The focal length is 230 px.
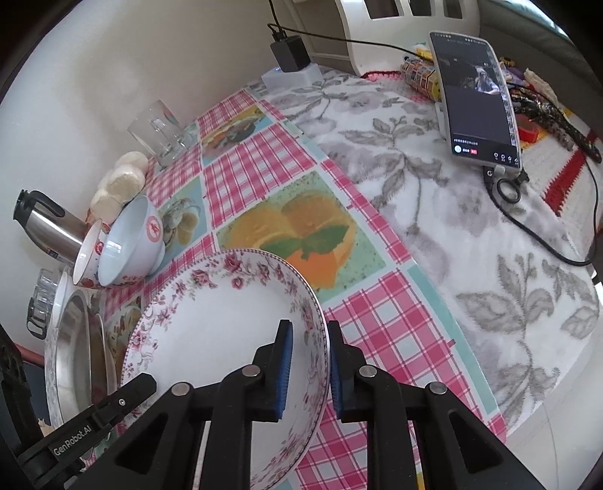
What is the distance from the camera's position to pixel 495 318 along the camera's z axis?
108mm

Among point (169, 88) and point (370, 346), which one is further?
point (169, 88)

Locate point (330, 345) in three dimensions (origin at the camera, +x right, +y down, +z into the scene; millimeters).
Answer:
(12, 36, 101)

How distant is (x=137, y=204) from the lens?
0.222 metres

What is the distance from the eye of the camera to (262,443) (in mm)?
106

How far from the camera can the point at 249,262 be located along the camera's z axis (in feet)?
0.507

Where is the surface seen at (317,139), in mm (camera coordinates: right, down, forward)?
(13, -138, 226)

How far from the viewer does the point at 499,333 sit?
0.103m

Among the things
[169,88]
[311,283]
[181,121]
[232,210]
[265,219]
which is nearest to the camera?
[311,283]

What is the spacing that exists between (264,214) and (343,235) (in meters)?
0.078

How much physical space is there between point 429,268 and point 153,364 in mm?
229

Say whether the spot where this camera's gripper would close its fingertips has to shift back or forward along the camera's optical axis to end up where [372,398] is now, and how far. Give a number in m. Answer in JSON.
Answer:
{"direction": "back", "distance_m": 0.064}

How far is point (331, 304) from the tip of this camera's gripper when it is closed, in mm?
29

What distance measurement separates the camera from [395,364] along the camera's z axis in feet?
0.396

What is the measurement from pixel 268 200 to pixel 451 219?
158 millimetres

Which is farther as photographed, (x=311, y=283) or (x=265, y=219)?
(x=265, y=219)

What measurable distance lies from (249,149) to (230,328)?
218 millimetres

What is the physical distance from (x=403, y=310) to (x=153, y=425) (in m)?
0.140

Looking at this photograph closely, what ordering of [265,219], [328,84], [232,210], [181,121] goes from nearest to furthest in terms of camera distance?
[265,219]
[232,210]
[328,84]
[181,121]

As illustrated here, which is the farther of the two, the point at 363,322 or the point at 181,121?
the point at 181,121

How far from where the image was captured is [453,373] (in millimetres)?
105

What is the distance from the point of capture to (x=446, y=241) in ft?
0.459

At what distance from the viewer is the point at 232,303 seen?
15.9cm

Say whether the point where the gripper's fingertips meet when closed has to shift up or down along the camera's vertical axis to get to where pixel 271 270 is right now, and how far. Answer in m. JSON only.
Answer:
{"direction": "up", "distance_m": 0.034}

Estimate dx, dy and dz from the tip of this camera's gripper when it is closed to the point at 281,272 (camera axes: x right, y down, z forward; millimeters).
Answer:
(-16, -33, 14)

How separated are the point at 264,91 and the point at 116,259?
0.380 metres

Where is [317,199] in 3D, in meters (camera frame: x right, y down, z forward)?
(0.010, -0.056, 0.190)
